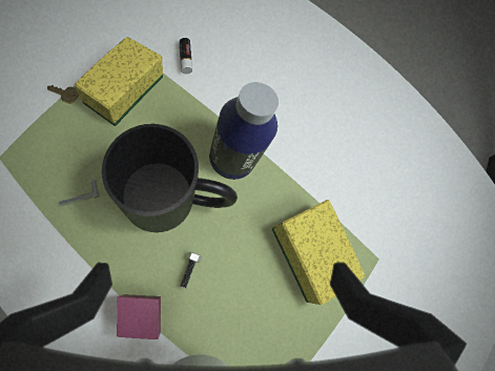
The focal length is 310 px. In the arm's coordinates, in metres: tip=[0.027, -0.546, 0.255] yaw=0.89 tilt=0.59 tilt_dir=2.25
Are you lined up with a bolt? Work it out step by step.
Bolt: at (189, 268)
Going straight down, the gripper lands at: (198, 276)
Offset right in the image: about -0.009 m
Offset up in the image: about 0.008 m
Image right, in the arm's axes = (cos(yaw), sin(yaw)) = (cos(0.89), sin(0.89)) = (0.629, 0.777)
Image up, in the arm's axes = (-sin(yaw), cos(yaw)) = (-0.777, 0.629)
Move = offset right * image right + offset up * image up = -0.009 * (0.629, 0.777) + 0.008 * (-0.777, 0.629) = (-0.012, -0.002) m
Target = tip + move = (0.027, -0.546) + (-0.012, -0.002) = (0.015, -0.548) m
Length of the move = sqrt((-0.012)^2 + (-0.002)^2) = 0.012 m
Lined up (within 0.02 m)? 0.012 < 0.02, so yes
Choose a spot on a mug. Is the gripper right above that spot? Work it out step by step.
Mug: at (158, 178)
Going straight down, the gripper lands at: (198, 276)
Offset right in the image: about -0.042 m
Offset up in the image: about 0.097 m
Image right, in the arm's axes = (cos(yaw), sin(yaw)) = (cos(0.89), sin(0.89)) = (0.629, 0.777)
Image up, in the arm's axes = (-sin(yaw), cos(yaw)) = (-0.777, 0.629)
Move = offset right * image right + offset up * image up = -0.042 * (0.629, 0.777) + 0.097 * (-0.777, 0.629) = (-0.102, 0.028) m
Target = tip + move = (0.027, -0.546) + (-0.102, 0.028) = (-0.075, -0.518) m
Length of the move = sqrt((-0.102)^2 + 0.028^2) = 0.106 m
Lined up (within 0.02 m)? 0.106 >= 0.02, so no
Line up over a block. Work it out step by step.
Block: at (139, 316)
Going straight down, the gripper lands at: (198, 276)
Offset right in the image: about -0.053 m
Offset up in the image: about -0.036 m
Image right, in the arm's axes = (cos(yaw), sin(yaw)) = (cos(0.89), sin(0.89)) = (0.629, 0.777)
Image up, in the arm's axes = (-sin(yaw), cos(yaw)) = (-0.777, 0.629)
Move = offset right * image right + offset up * image up = -0.053 * (0.629, 0.777) + (-0.036) * (-0.777, 0.629) = (-0.005, -0.064) m
Target = tip + move = (0.027, -0.546) + (-0.005, -0.064) = (0.022, -0.610) m
Length of the move = sqrt((-0.005)^2 + (-0.064)^2) = 0.064 m
Already lined up (within 0.02 m)? 0.064 >= 0.02, so no
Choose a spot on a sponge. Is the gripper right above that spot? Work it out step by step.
Sponge: at (315, 250)
Going straight down, the gripper lands at: (198, 276)
Offset right in the image: about 0.106 m
Offset up in the image: about 0.022 m
Image right, in the arm's axes = (cos(yaw), sin(yaw)) = (cos(0.89), sin(0.89)) = (0.629, 0.777)
Image up, in the arm's axes = (-sin(yaw), cos(yaw)) = (-0.777, 0.629)
Move = offset right * image right + offset up * image up = 0.106 * (0.629, 0.777) + 0.022 * (-0.777, 0.629) = (0.050, 0.096) m
Target = tip + move = (0.027, -0.546) + (0.050, 0.096) = (0.077, -0.450) m
Length of the move = sqrt(0.050^2 + 0.096^2) = 0.108 m
Lined up (within 0.02 m)? 0.108 >= 0.02, so no
